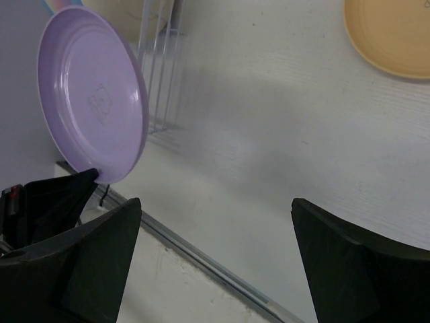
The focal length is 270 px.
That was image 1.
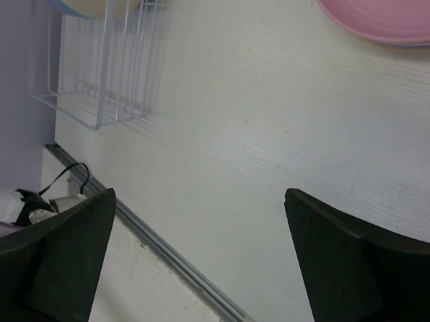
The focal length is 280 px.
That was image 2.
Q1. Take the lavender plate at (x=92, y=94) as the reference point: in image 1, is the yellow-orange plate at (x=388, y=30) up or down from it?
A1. Up

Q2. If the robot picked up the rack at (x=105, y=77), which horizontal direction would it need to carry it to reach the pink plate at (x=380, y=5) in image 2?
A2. Right

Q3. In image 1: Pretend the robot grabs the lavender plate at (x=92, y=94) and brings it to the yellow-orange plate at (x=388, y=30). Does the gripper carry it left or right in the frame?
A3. Right

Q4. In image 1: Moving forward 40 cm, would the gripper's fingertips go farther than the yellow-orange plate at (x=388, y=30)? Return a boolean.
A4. True

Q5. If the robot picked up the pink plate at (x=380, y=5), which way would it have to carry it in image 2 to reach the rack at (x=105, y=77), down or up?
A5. Down

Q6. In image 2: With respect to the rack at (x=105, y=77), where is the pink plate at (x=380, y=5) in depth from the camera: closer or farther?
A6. Closer

